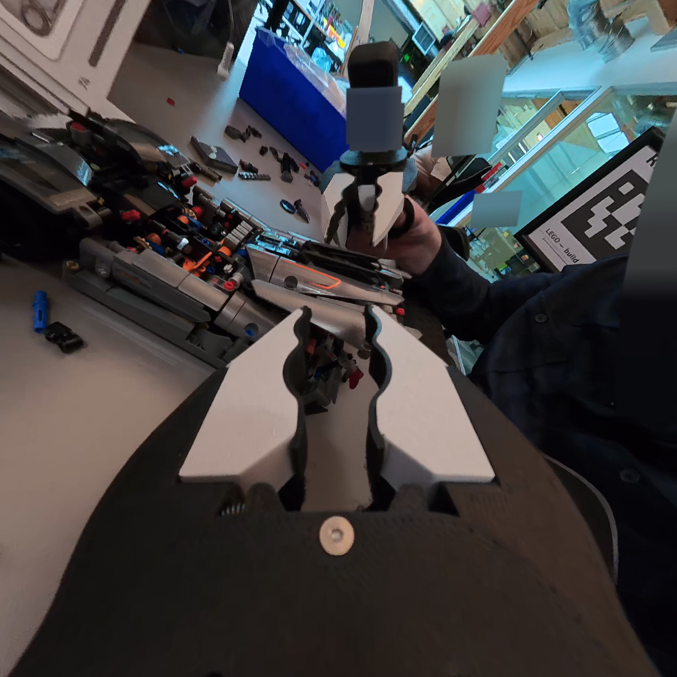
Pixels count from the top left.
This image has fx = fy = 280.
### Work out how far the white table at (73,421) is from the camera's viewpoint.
13.4 cm.

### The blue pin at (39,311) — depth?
14.5 cm.

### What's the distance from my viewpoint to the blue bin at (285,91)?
50.6 cm.

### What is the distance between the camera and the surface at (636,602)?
22.2 cm.

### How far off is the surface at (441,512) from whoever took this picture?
6.2 cm.

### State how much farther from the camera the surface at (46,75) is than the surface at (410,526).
3.4 cm.

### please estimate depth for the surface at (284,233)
20.7 cm.

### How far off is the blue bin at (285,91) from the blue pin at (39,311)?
56.1 cm.

